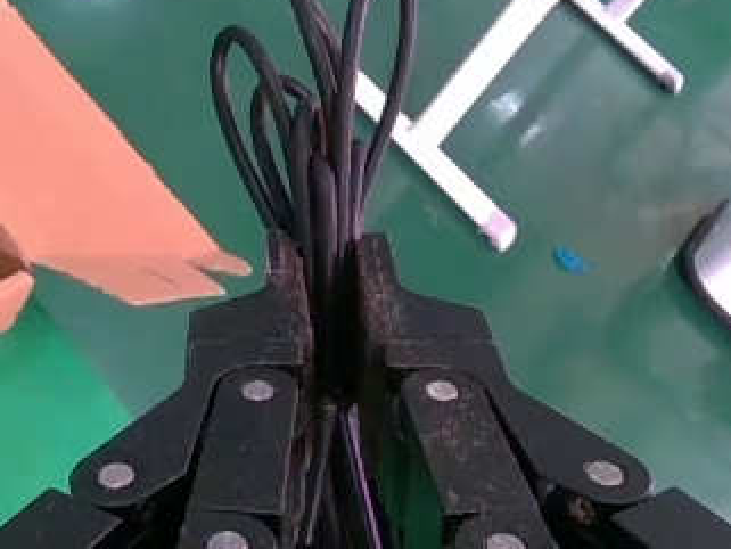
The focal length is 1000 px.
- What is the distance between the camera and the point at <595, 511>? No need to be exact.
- 10 cm
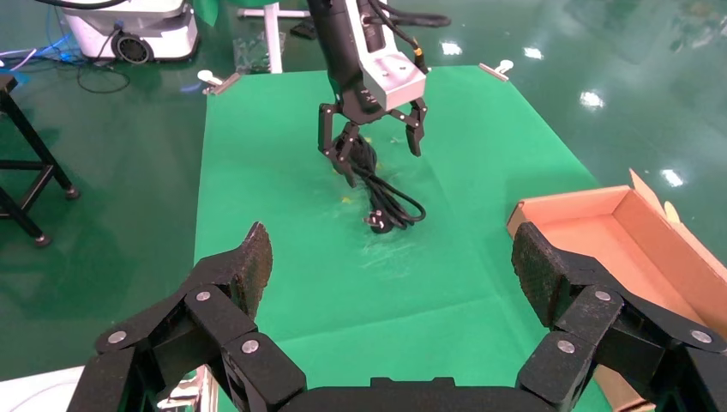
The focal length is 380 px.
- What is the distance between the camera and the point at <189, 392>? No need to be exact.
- 32 cm
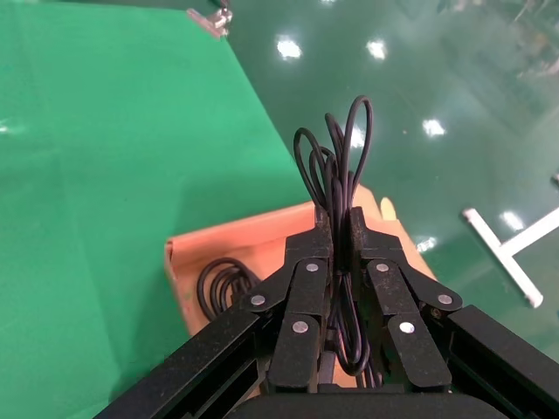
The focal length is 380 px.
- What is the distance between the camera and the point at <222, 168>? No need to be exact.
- 49 cm
